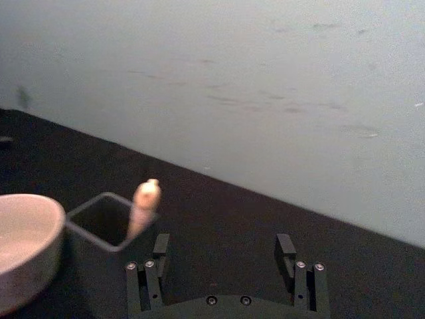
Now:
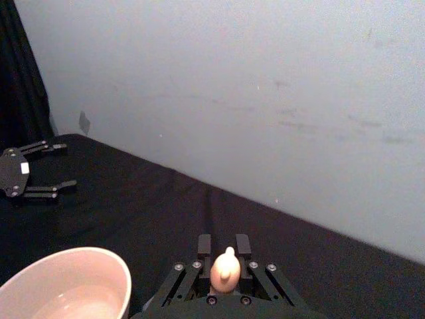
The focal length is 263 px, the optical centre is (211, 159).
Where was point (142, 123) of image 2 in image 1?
[84, 97]
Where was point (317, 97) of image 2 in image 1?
[236, 74]
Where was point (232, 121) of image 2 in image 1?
[168, 95]
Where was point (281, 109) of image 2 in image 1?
[209, 84]
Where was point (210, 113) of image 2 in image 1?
[149, 88]
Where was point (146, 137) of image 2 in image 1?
[88, 111]
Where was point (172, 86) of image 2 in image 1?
[114, 61]
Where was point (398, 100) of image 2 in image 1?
[294, 77]
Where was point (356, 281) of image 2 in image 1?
[262, 225]
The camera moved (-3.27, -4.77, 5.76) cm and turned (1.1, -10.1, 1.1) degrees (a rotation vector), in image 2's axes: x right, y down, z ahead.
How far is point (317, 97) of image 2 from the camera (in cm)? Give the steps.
Match in image 1: (236, 74)
Lens distortion: small
Corrected for the turn = (236, 74) rotated by (-1.1, 10.1, -1.1) degrees = (282, 76)
Parallax in x = 282 - 317 = -35 px
Pixels from centre = 282 - 211 = 71 px
Depth = (focal length * move right - pixels from centre * move ahead) / parallax = (263 * (-3.27) - 71 * 5.76) / (-35) = (-860.01 - 408.96) / (-35) = -1268.97 / (-35) = 36.3 cm
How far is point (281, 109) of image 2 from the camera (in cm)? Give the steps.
Match in image 1: (209, 84)
Lens distortion: small
Corrected for the turn = (209, 84) rotated by (-1.1, 10.1, -1.1) degrees = (254, 88)
Parallax in x = 254 - 281 = -27 px
Pixels from centre = 254 - 211 = 43 px
Depth = (focal length * move right - pixels from centre * move ahead) / parallax = (263 * (-3.27) - 43 * 5.76) / (-27) = (-860.01 - 247.68) / (-27) = -1107.69 / (-27) = 41.0 cm
